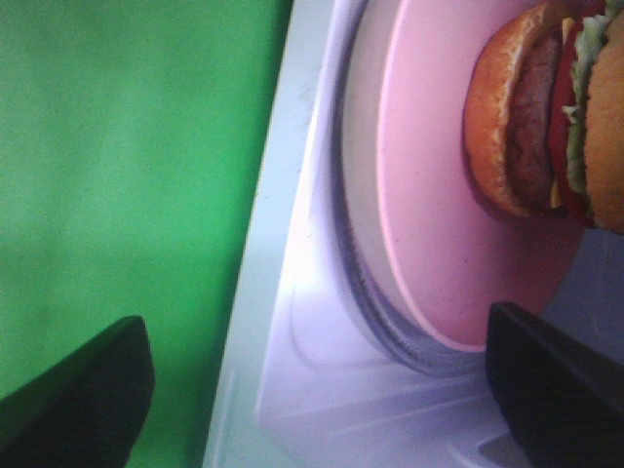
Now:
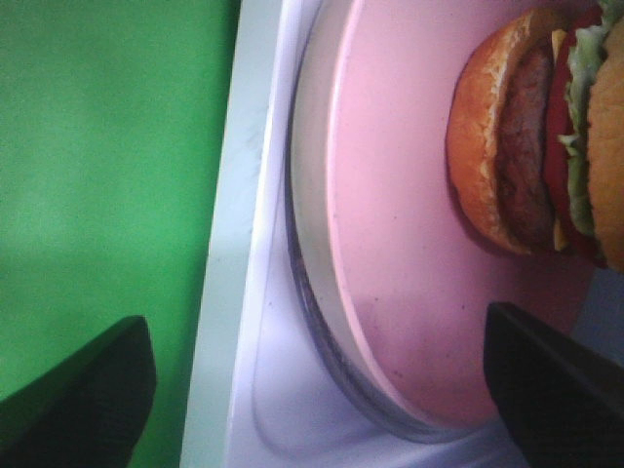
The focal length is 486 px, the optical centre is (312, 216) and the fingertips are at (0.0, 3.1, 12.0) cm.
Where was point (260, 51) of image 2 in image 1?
[316, 22]
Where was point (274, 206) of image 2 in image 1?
[320, 153]
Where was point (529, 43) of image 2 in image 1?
[542, 29]
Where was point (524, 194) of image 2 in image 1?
[529, 157]
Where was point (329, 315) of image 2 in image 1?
[365, 239]
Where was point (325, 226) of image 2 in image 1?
[373, 157]
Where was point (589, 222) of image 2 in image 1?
[582, 181]
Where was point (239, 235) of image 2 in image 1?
[287, 176]
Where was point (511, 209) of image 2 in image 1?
[517, 170]
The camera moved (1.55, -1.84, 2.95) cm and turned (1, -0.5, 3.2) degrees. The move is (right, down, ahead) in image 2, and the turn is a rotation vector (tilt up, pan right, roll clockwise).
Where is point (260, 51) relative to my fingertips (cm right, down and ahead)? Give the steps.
Same point in image 1: (316, 22)
Lens distortion: small
Corrected for the turn = (316, 22) rotated by (-1, 0.5, -3.2) degrees = (310, 32)
Parallax in x = 310 - 260 = 50 px
Pixels from centre = 310 - 312 = -2 px
Depth = (focal length * move right - pixels from centre * move ahead) / parallax = (486 * 1.55 - (-2) * 2.95) / 50 = (753.3 - (-5.9)) / 50 = 759.2 / 50 = 15.2 cm
Right of the camera = (x - centre x) * depth / focal length = (260 - 312) * 15.2 / 486 = -1.6 cm
Down from the camera = (y - centre y) * depth / focal length = (51 - 216) * 15.2 / 486 = -5.2 cm
Offset = (right, down, depth) - fingertips = (-1.6, -5.2, 15.2) - (0.0, 3.1, 12.0) = (-1.6, -8.3, 3.2) cm
If I closed now, would that point be between the fingertips? no
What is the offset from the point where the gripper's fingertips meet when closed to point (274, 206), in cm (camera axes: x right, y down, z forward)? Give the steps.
Same point in image 1: (320, 153)
Lens distortion: small
Corrected for the turn = (320, 153) rotated by (-1, 0.5, -3.2) degrees = (321, 161)
Parallax in x = 321 - 274 = 47 px
Pixels from centre = 321 - 312 = 9 px
Depth = (focal length * move right - pixels from centre * move ahead) / parallax = (486 * 1.55 - 9 * 2.95) / 47 = (753.3 - 26.55) / 47 = 726.75 / 47 = 15.5 cm
Right of the camera = (x - centre x) * depth / focal length = (274 - 312) * 15.5 / 486 = -1.2 cm
Down from the camera = (y - centre y) * depth / focal length = (206 - 216) * 15.5 / 486 = -0.3 cm
Offset = (right, down, depth) - fingertips = (-1.2, -0.3, 15.5) - (0.0, 3.1, 12.0) = (-1.2, -3.4, 3.5) cm
If I closed now, would that point be between the fingertips? no
